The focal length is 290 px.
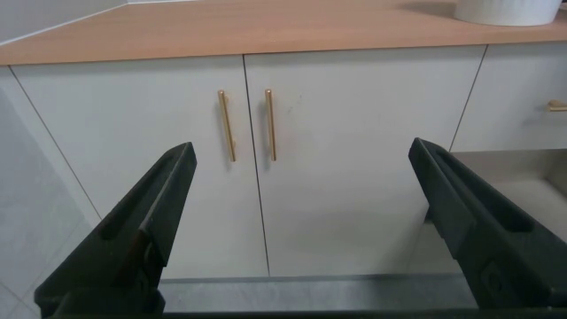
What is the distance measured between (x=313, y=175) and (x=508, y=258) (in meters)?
0.55

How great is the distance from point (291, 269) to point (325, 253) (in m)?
0.12

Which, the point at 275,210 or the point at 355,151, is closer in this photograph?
the point at 355,151

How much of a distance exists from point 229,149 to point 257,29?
22.1 centimetres

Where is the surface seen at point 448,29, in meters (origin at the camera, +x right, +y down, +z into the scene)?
(0.271, -0.217, 0.471)

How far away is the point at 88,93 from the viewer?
1.640 ft

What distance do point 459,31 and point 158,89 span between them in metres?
0.51

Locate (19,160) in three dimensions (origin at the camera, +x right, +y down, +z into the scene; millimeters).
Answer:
(-495, -1, 530)

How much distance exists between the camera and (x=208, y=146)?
0.57m

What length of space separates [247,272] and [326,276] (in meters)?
0.26

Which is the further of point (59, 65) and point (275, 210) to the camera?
point (275, 210)

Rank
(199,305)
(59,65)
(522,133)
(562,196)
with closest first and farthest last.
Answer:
(59,65), (522,133), (562,196), (199,305)

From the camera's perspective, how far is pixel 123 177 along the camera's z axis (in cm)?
61.5

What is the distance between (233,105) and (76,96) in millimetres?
276

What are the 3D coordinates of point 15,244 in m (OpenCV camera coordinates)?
(-0.496, 0.152, 0.524)

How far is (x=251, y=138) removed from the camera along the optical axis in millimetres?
562

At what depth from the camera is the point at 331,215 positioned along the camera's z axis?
69.9 centimetres

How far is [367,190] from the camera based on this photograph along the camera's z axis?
65.0 cm

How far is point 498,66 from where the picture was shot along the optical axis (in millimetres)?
483

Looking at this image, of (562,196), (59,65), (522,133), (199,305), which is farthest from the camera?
(199,305)

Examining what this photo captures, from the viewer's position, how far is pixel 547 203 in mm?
690

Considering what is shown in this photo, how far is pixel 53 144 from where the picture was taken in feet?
1.86

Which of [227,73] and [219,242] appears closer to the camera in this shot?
[227,73]
